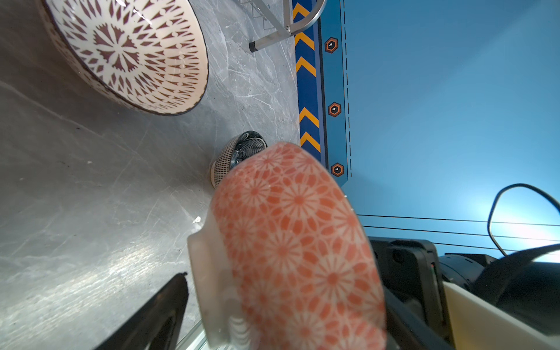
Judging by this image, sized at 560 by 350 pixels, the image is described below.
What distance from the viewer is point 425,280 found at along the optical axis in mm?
118

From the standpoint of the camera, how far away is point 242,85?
0.354 meters

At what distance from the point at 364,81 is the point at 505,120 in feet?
1.161

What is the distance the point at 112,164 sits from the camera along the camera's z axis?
0.168 meters

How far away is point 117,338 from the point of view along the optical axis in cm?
5.8

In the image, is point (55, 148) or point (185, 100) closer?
point (55, 148)

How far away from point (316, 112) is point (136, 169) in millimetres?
615

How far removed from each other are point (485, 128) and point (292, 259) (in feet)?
2.359

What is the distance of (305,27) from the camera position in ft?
1.112

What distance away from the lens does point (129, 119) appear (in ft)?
0.594

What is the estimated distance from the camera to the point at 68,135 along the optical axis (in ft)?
0.473

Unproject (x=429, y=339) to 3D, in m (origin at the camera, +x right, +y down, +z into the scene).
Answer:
(0.048, 0.048, 0.060)

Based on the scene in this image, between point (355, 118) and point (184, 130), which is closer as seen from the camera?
point (184, 130)

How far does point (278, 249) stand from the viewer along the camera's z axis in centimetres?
6.5

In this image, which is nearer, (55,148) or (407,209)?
(55,148)

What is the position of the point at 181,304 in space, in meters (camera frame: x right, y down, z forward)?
(-0.041, 0.055, 0.087)

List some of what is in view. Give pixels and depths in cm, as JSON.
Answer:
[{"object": "reddish bowl", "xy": [296, 241], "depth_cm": 6.3}]

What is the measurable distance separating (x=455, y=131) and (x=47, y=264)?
0.785 metres
